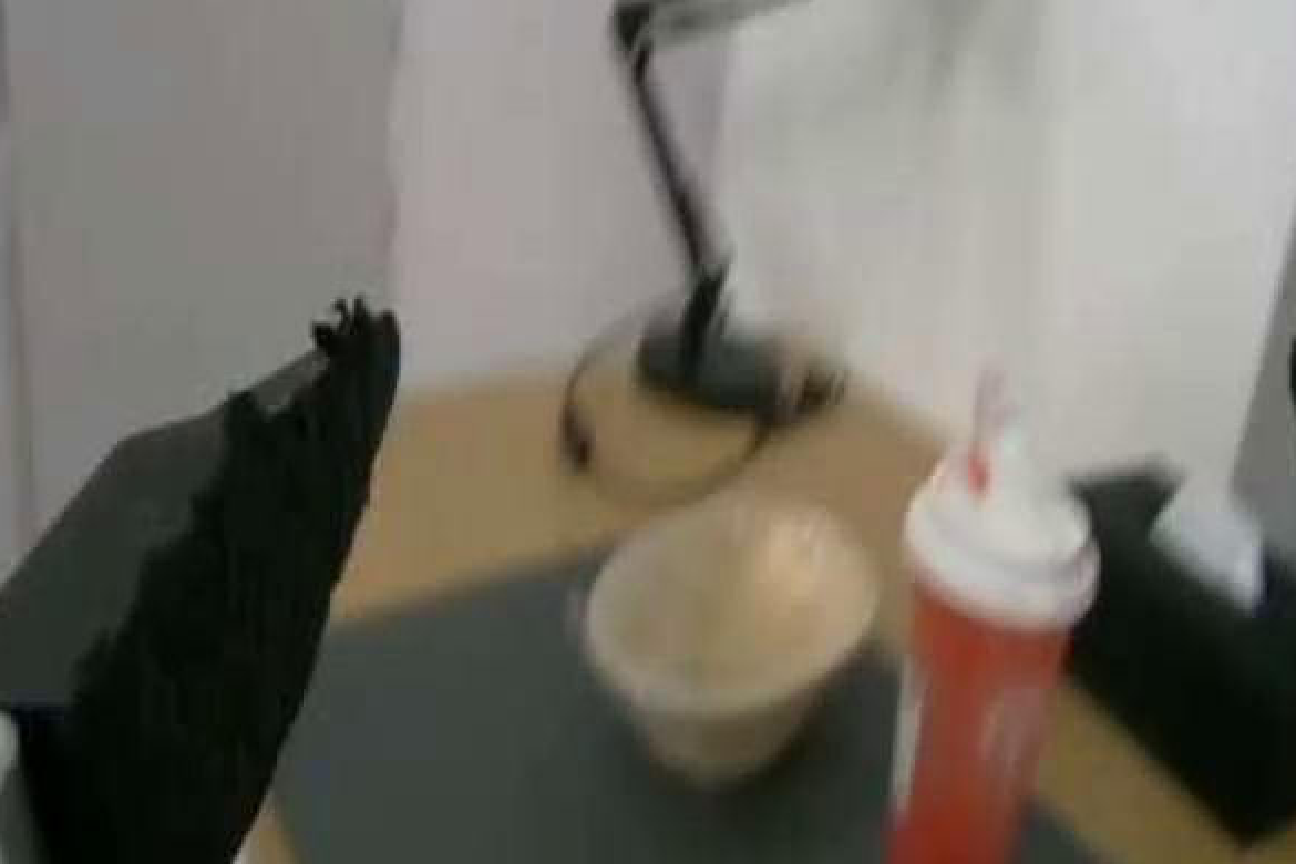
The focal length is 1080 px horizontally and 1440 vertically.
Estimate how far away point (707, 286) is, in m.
1.059
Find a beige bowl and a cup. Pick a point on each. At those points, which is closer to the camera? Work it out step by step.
Beige bowl: pixel (729, 610), depth ≈ 71.0 cm
Cup: pixel (995, 532), depth ≈ 48.1 cm
Depths: 48.1 < 71.0
Answer: cup
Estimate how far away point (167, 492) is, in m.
0.085
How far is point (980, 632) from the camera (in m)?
0.477
